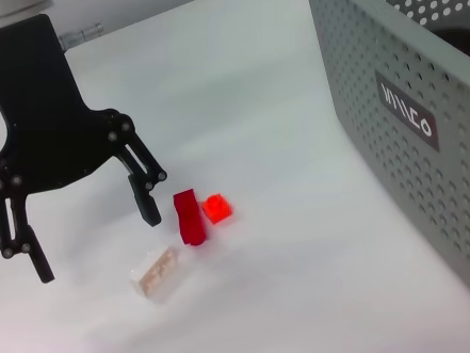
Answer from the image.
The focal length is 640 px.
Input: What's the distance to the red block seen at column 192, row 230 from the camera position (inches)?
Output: 16.7 inches.
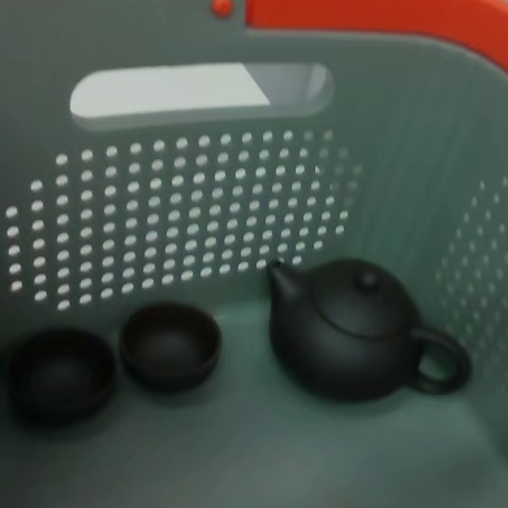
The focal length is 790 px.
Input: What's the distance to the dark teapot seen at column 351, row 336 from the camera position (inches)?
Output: 14.8 inches.
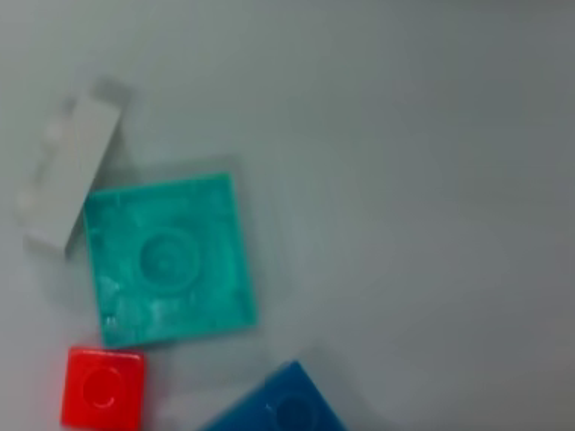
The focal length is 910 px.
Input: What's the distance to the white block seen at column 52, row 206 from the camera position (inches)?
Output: 7.3 inches.
